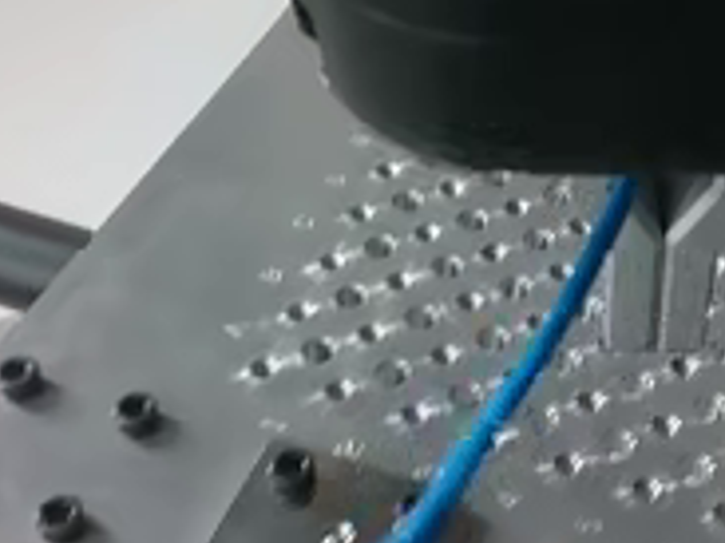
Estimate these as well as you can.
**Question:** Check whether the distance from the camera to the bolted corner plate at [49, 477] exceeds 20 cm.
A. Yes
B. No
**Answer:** A

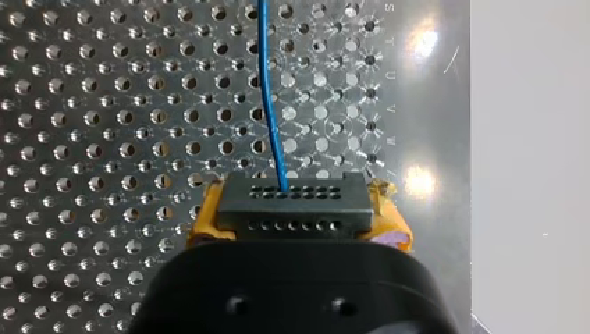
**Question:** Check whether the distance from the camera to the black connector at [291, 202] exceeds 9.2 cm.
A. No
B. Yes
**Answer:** B

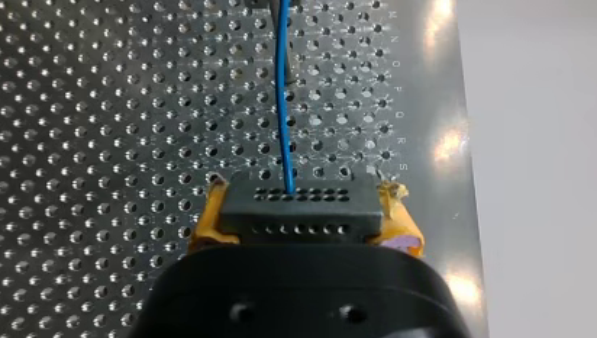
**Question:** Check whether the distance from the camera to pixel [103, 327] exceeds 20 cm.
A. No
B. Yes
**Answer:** B

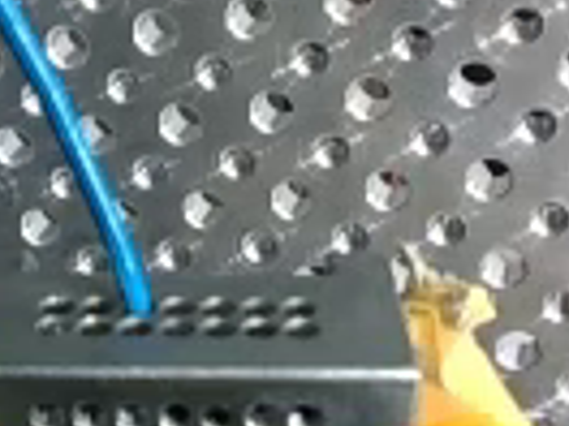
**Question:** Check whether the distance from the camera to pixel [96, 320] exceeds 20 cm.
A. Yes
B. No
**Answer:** B

